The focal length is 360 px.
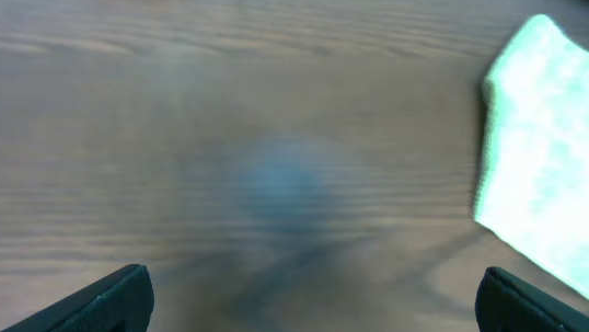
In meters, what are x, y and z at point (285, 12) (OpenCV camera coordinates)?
(-0.009, -0.155, 0.356)

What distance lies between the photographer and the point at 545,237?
265 millimetres

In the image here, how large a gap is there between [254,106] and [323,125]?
58 millimetres

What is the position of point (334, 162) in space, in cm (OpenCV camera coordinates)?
(3.1, -0.3, 27.2)

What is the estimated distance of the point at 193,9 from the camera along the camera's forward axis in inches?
13.30

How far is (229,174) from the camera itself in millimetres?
254

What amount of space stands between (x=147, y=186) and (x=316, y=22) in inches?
9.07

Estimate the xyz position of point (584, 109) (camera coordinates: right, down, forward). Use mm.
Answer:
(300, -59, 349)

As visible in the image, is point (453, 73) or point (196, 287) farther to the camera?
point (453, 73)

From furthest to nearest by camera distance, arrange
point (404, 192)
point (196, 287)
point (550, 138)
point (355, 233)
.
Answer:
point (550, 138) → point (404, 192) → point (355, 233) → point (196, 287)

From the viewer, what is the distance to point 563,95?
35.4cm

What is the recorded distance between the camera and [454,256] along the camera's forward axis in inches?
9.73

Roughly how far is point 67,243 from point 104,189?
38 mm

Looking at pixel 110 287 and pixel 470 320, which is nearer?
pixel 110 287

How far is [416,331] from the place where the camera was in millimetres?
218

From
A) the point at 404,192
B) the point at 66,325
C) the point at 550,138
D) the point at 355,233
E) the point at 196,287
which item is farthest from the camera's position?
the point at 550,138

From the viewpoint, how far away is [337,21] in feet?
1.188

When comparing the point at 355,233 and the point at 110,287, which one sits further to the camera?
the point at 355,233

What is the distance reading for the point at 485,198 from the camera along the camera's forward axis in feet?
0.898

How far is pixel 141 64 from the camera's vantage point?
0.962ft

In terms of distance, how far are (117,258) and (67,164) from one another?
75 millimetres

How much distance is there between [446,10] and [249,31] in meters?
0.238
